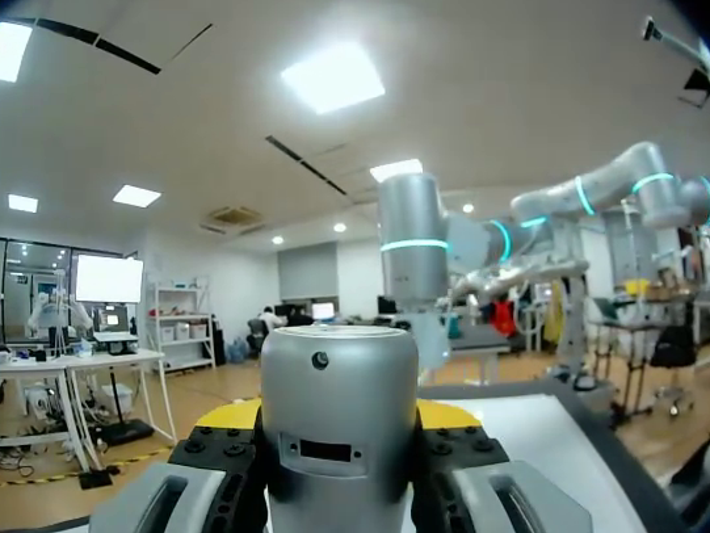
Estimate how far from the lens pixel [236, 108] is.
189 centimetres

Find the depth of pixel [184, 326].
400 centimetres

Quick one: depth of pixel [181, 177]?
274 centimetres

